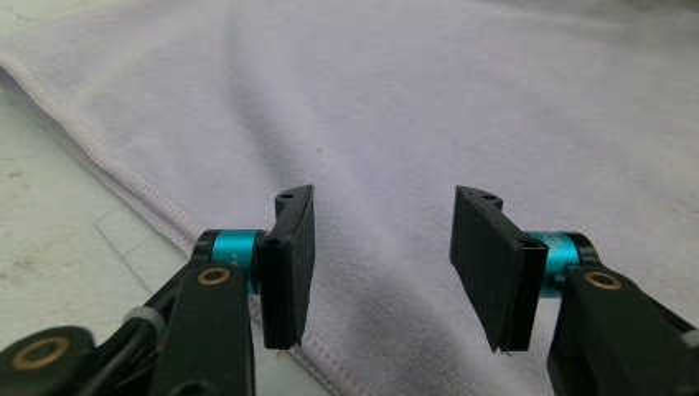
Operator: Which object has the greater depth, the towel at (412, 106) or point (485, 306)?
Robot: The farther one is the towel at (412, 106).
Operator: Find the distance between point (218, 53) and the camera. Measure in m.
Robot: 0.231 meters from the camera.
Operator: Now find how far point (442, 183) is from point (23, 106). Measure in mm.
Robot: Roughly 228 millimeters.
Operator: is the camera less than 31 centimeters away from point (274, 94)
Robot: Yes.
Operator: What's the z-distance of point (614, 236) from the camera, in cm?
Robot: Estimated at 15.4 centimeters.
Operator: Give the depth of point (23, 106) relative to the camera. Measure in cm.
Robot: 19.5 centimeters or so.
